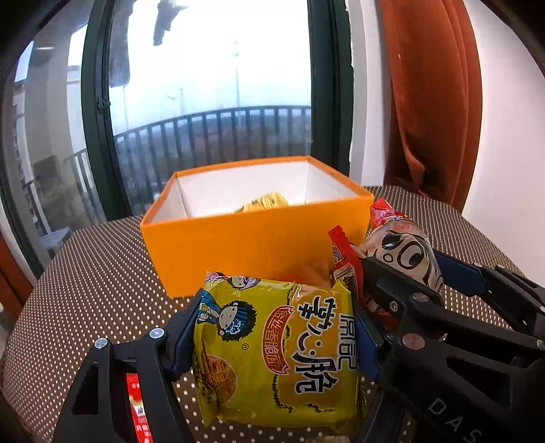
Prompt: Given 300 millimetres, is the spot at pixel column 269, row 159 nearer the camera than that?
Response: No.

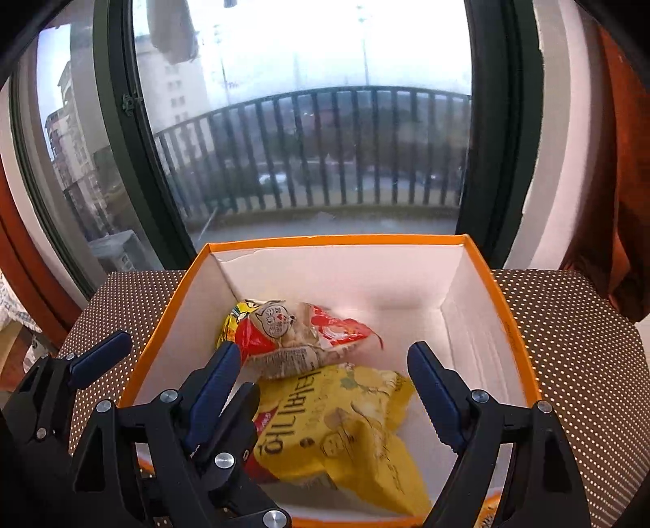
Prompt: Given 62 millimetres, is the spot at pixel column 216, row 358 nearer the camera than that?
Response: No.

